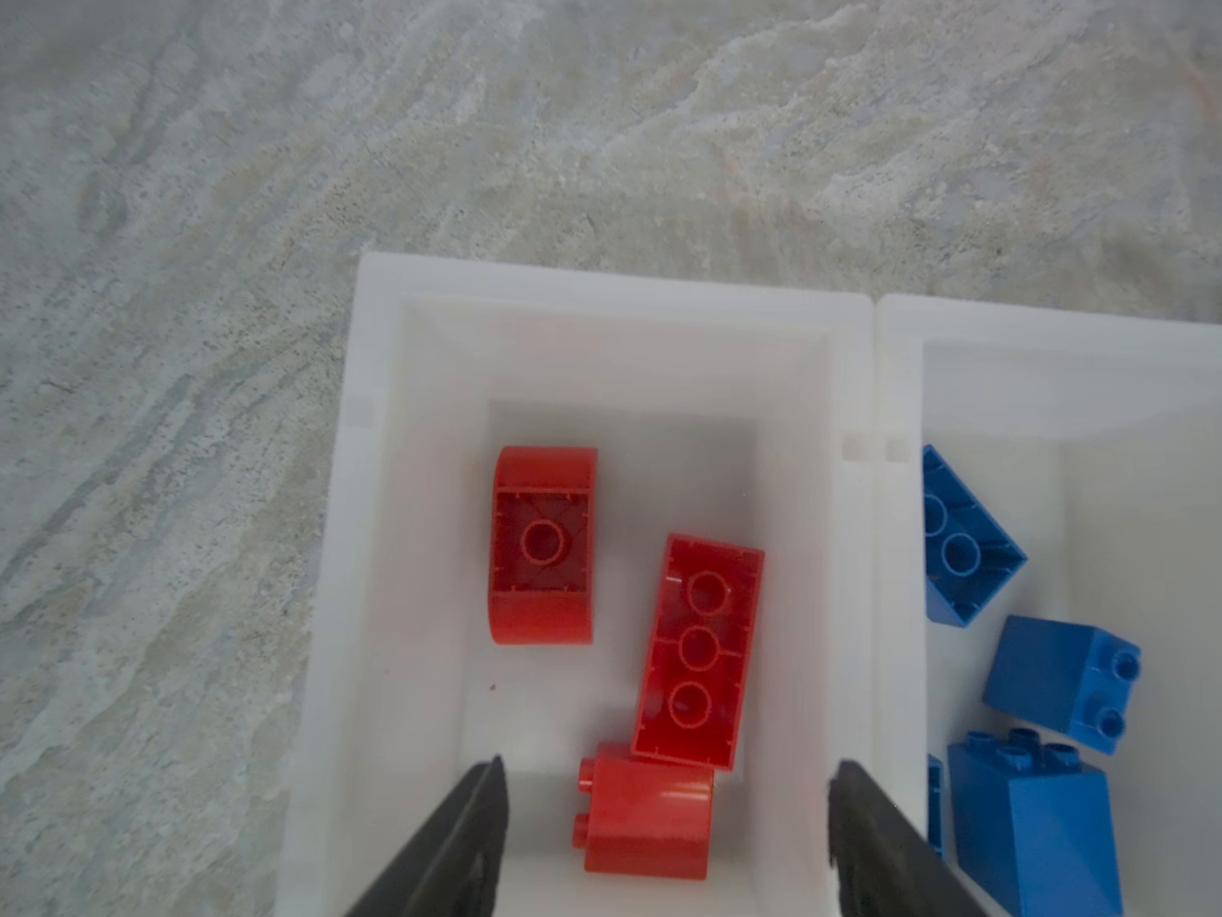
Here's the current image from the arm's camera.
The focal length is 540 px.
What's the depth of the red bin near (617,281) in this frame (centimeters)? Approx. 12.6 cm.
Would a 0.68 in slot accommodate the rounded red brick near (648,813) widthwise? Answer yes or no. No.
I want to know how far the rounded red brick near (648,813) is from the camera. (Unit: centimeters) Approx. 17.0 cm.
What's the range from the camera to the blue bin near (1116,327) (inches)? Approx. 5.2 in.
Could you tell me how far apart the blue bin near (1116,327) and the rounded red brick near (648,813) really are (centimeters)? Approx. 18.0 cm.
